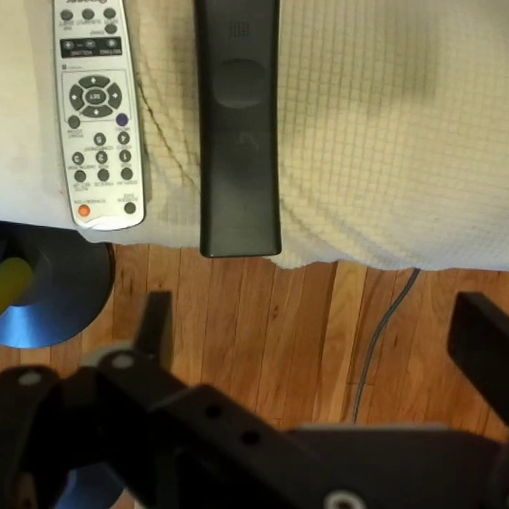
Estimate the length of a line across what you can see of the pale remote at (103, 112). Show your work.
Physical span: about 4.6 cm
Edges: (59, 118), (135, 109)
Span in pixels = sqrt((135 - 59)^2 + (118 - 109)^2) = 77 px
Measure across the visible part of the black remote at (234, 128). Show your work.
Physical span: about 4.7 cm
Edges: (199, 129), (277, 128)
Span in pixels = sqrt((277 - 199)^2 + (129 - 128)^2) = 78 px
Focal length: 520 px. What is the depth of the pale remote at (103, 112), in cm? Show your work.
Distance = focal length * physical span / span in pixels = 520 * 4.6 / 77 = 31.1 cm
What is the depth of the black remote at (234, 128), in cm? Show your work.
Distance = focal length * physical span / span in pixels = 520 * 4.7 / 78 = 31.3 cm
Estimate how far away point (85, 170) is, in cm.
31.7
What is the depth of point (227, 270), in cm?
103.6
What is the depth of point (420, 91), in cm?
33.7
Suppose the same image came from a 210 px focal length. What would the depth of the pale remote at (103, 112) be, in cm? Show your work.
Distance = focal length * physical span / span in pixels = 210 * 4.6 / 77 = 12.5 cm
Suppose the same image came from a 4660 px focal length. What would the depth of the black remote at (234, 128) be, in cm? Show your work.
Distance = focal length * physical span / span in pixels = 4660 * 4.7 / 78 = 280.8 cm
